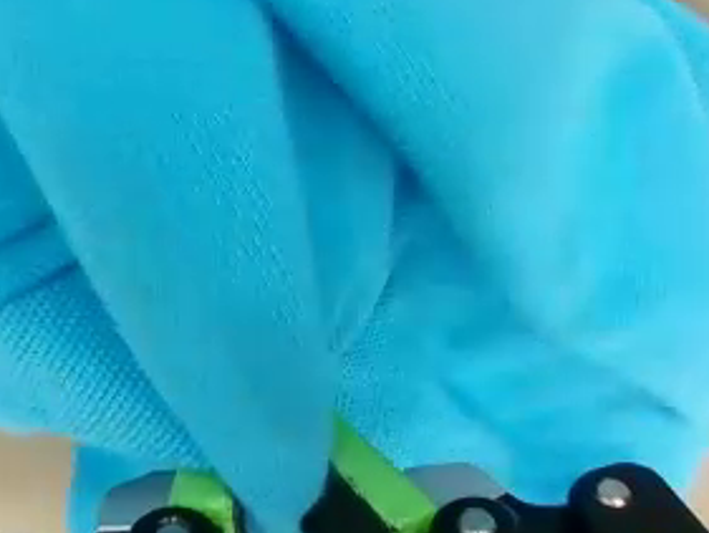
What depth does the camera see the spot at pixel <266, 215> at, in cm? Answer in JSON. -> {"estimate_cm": 13.0}
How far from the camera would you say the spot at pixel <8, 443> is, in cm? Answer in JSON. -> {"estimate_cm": 22.5}
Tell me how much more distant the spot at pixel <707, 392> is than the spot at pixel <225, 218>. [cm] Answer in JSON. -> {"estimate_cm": 8.2}
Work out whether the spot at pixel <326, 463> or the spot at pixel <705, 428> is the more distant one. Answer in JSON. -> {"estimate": "spot at pixel <705, 428>"}
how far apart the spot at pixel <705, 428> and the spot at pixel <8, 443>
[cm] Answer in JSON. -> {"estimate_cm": 17.9}
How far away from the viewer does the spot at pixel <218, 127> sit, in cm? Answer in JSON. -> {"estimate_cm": 12.8}
